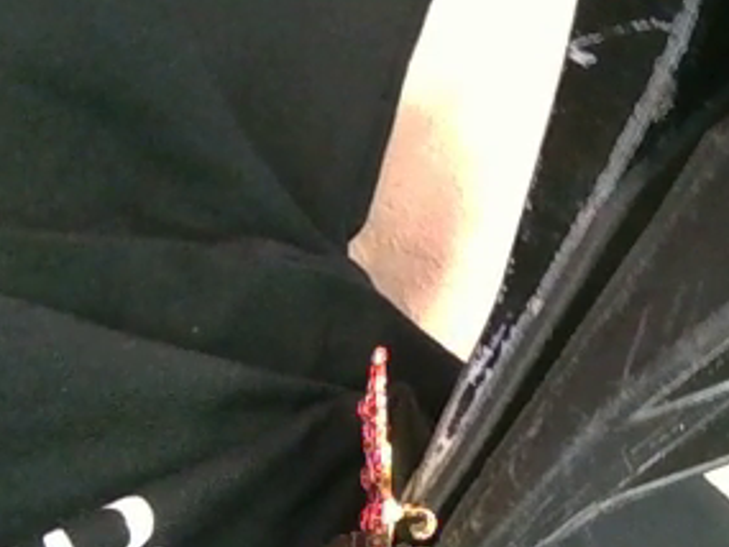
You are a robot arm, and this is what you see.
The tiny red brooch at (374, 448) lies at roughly 14.0 centimeters from the camera.
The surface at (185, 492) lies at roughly 14.9 centimeters from the camera.
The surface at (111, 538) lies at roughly 14.0 centimeters from the camera.
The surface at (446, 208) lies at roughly 21.1 centimeters from the camera.
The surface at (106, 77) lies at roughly 17.3 centimeters from the camera.
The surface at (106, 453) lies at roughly 15.0 centimeters from the camera.
